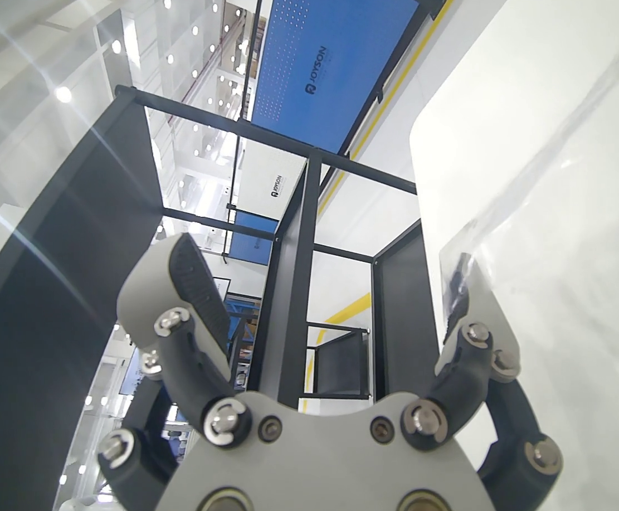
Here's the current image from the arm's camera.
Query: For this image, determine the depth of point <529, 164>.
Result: ~0.6 feet
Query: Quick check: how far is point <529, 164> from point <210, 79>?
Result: ~19.0 feet
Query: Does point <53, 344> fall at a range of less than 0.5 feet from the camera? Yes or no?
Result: no
